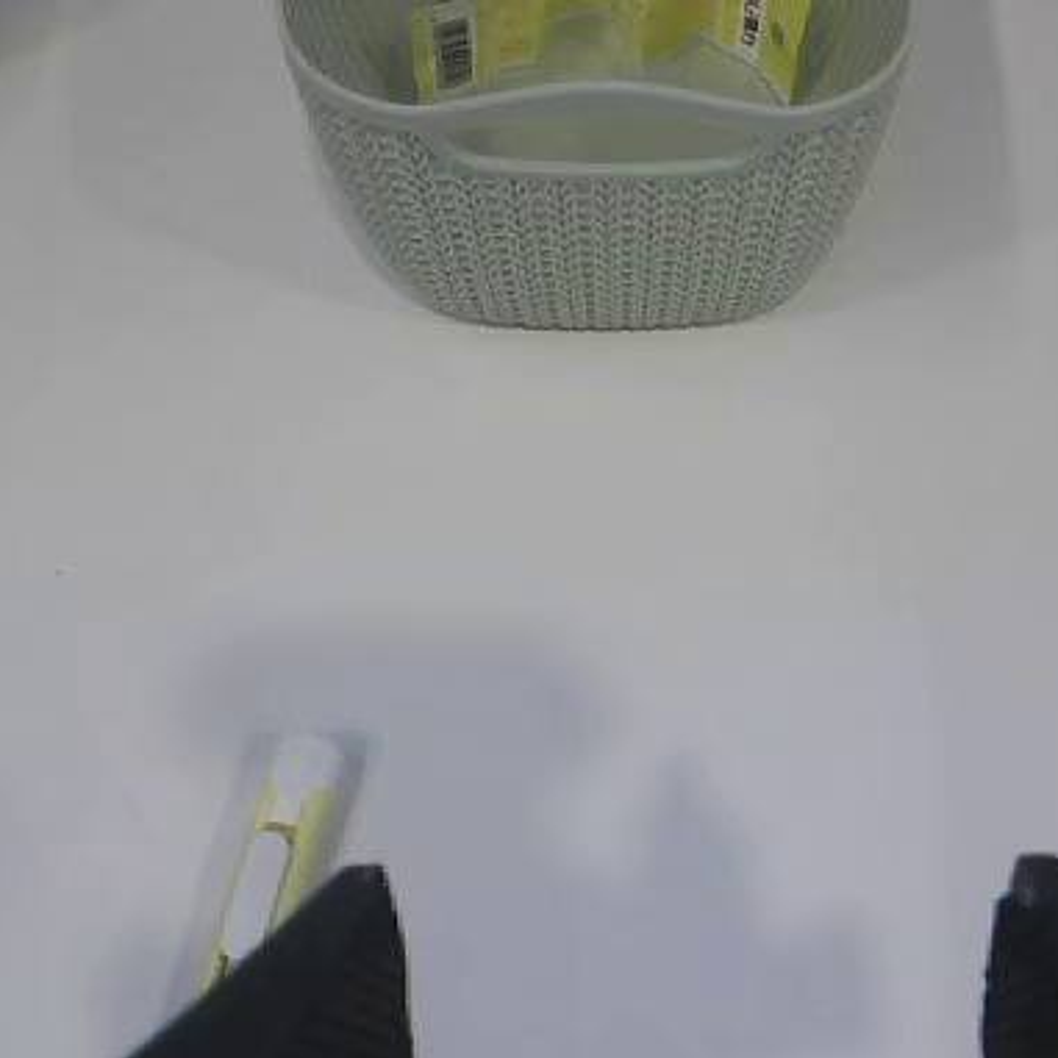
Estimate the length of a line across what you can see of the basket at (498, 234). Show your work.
Real size ~ 13.0 cm
Opposite edges: (329, 165), (867, 165)
Size in the image = 867 - 329 = 538 px
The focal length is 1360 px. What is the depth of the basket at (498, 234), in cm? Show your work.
Depth = focal length * real size / size in the image = 1360 * 13.0 / 538 = 32.9 cm
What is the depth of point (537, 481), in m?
0.363
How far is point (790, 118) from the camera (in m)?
0.300
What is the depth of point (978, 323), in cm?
39.2
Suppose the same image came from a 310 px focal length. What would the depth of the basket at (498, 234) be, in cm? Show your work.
Depth = focal length * real size / size in the image = 310 * 13.0 / 538 = 7.5 cm
